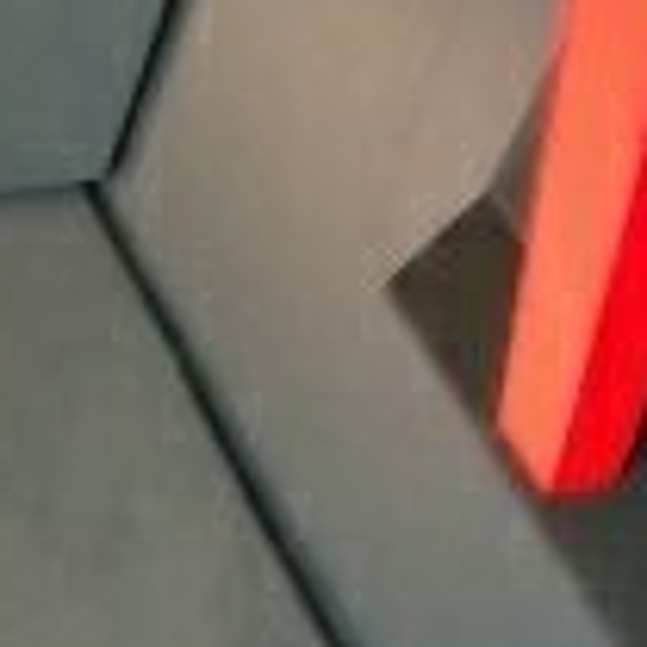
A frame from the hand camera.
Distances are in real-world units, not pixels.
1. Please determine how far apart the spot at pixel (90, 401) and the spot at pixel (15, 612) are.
The distance of the spot at pixel (90, 401) from the spot at pixel (15, 612) is about 67 mm.
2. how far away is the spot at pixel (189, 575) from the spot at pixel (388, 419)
Straight-line distance, the spot at pixel (388, 419) to the spot at pixel (189, 575): 97 mm.
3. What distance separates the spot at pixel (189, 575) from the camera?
The spot at pixel (189, 575) lies at roughly 394 mm from the camera.
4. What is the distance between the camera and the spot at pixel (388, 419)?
From the lens, the spot at pixel (388, 419) is about 353 mm away.
